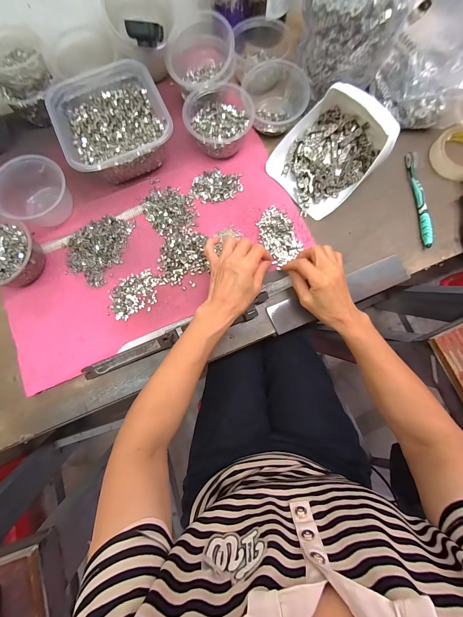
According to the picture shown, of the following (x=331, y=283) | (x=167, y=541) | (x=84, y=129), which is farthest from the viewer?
(x=84, y=129)

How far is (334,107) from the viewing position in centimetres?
45.1

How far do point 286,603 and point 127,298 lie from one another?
1.269 ft

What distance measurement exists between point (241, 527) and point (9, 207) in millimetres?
564

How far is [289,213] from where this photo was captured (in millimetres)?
443

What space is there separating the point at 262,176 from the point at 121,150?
240 millimetres

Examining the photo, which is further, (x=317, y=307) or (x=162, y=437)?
(x=317, y=307)

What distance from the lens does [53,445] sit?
86.2 centimetres

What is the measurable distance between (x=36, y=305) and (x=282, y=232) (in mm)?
430

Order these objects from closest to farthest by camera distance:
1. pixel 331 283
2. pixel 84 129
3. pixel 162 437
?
pixel 162 437
pixel 331 283
pixel 84 129

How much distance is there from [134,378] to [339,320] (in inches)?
13.02

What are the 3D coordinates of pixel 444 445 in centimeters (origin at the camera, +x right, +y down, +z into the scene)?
(26.3, 17.0, 30.9)

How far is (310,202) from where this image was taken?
450 mm

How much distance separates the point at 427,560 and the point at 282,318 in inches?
11.56

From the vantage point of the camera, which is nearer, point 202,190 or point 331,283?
point 331,283

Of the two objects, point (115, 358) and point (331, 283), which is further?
point (115, 358)

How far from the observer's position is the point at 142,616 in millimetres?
179

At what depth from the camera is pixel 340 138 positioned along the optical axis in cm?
42.9

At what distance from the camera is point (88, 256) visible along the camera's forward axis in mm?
422

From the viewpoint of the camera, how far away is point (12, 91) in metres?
0.419

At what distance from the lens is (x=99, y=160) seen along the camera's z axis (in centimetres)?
40.9

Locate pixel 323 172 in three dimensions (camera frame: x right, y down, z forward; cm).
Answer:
(16.1, -23.8, 43.6)

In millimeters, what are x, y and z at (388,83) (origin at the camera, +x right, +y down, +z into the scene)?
(284, -407, 451)
